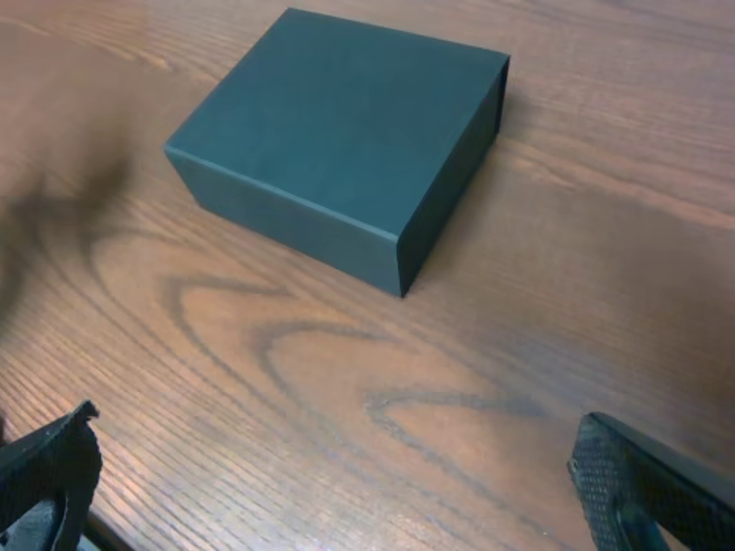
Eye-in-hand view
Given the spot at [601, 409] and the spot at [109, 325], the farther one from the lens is the spot at [109, 325].
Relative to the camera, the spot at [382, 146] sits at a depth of 33.6 cm.
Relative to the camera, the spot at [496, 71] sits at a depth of 35.9 cm.
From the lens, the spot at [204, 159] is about 34.8 cm away.
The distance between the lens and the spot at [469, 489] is 30.7 cm.
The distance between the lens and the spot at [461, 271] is 37.9 cm.
